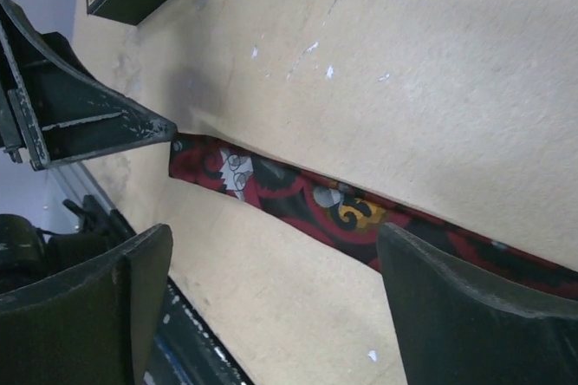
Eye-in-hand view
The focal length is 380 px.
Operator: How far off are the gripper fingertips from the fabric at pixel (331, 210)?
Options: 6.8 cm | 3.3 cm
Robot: 6.8 cm
